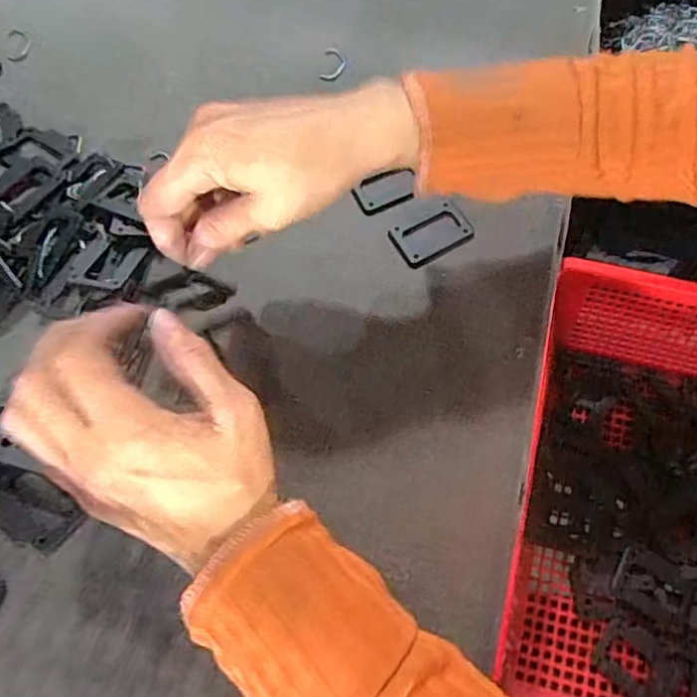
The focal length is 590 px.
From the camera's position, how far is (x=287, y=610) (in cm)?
25.8

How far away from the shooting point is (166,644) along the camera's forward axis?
1.051 feet

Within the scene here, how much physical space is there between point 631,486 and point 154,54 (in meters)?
0.503

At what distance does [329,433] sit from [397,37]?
34.0cm

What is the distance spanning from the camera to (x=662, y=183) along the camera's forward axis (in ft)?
0.949

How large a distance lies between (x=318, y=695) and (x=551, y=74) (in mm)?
286

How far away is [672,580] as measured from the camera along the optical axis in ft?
1.323

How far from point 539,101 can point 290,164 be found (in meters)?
0.121

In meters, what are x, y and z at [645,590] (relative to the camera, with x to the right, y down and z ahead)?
(0.206, 0.164, 0.405)

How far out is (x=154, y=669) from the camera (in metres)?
0.317

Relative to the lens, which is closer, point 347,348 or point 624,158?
point 624,158

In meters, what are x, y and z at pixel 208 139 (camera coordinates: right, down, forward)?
(-0.061, -0.094, 0.263)

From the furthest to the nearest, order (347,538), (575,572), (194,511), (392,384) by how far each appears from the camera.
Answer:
1. (575,572)
2. (392,384)
3. (347,538)
4. (194,511)

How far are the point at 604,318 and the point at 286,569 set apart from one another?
305 mm

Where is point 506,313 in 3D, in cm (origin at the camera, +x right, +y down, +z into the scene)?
(10.2, -2.3, 36.3)

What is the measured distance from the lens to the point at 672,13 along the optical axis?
1.884ft

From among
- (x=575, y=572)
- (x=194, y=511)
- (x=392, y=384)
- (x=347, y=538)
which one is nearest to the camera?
(x=194, y=511)

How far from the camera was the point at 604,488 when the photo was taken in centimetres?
43.4

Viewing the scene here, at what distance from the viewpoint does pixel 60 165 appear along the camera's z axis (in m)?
0.431

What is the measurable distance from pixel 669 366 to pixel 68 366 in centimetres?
42.3

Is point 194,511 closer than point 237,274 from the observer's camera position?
Yes

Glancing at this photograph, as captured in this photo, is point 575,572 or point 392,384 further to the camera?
point 575,572

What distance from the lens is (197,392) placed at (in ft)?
0.899
